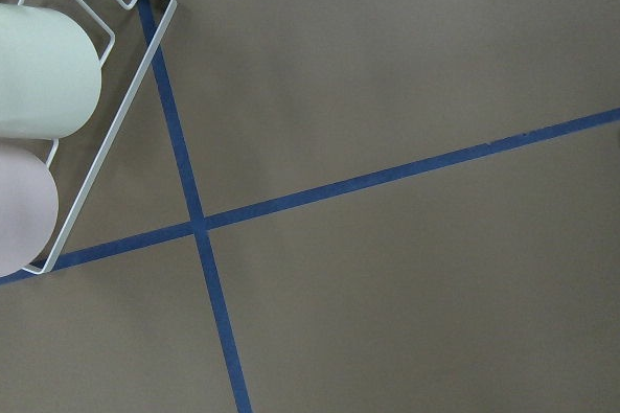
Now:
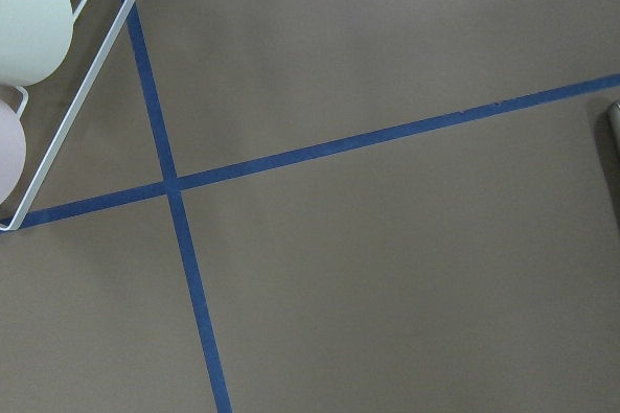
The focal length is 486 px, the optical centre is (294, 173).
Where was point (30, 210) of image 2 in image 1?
[62, 253]
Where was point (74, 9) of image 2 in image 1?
[101, 57]
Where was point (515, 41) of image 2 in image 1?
[543, 69]
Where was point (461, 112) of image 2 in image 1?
[488, 144]
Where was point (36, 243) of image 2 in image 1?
[68, 284]
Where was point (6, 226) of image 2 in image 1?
[40, 269]
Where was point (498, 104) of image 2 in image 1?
[526, 134]
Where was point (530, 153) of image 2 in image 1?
[560, 184]
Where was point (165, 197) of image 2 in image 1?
[192, 236]
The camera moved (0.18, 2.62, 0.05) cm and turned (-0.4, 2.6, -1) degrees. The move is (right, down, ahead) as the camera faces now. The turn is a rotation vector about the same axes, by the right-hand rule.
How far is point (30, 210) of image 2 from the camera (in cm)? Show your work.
Match in image 1: (62, 253)
Lens distortion: small
Corrected for the turn = (62, 253) rotated by (0.4, -2.6, 1) degrees = (33, 247)
Parallax in y = 247 - 210 = 37 px
Pixels from centre = 247 - 173 = 74 px
Depth = (focal length * move down - pixels from centre * move ahead) / parallax = (486 * 2.62 - 74 * 0.05) / 37 = (1273.32 - 3.7) / 37 = 1269.62 / 37 = 34.3 cm
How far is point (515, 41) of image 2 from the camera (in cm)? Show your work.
Match in image 1: (543, 69)
Lens distortion: small
Corrected for the turn = (543, 69) rotated by (0.4, -2.6, 1) degrees = (518, 72)
Parallax in y = 72 - 41 = 31 px
Pixels from centre = 72 - 173 = -101 px
Depth = (focal length * move down - pixels from centre * move ahead) / parallax = (486 * 2.62 - (-101) * 0.05) / 31 = (1273.32 - (-5.05)) / 31 = 1278.37 / 31 = 41.2 cm
